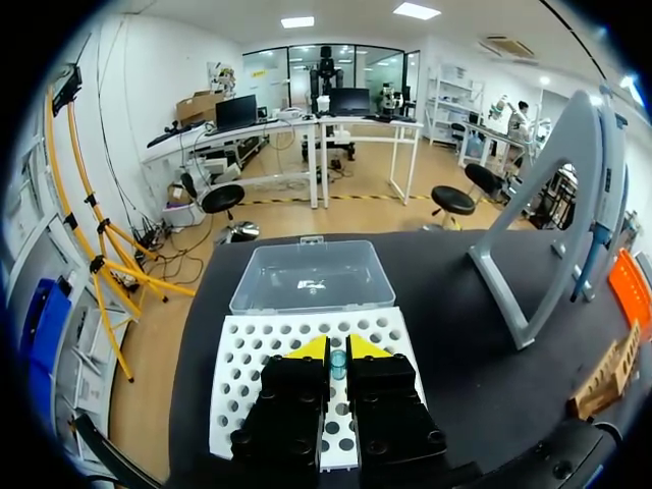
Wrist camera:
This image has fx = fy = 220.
**Answer this for the image: point <233, 144> closer to the camera than point <211, 212>?**
no

**How far are point <198, 106> and point <439, 159> from each other?**
11.6 feet

**the depth at point <230, 158>?**
7.7 feet

**Estimate how far from the lens point <278, 96> is.**
13.3 feet

**How far does point <198, 106> lie from the point of view of this shot?**
5.8 feet

**Which of point <409, 84> and point <439, 159> is the camera farther from?**
point <409, 84>

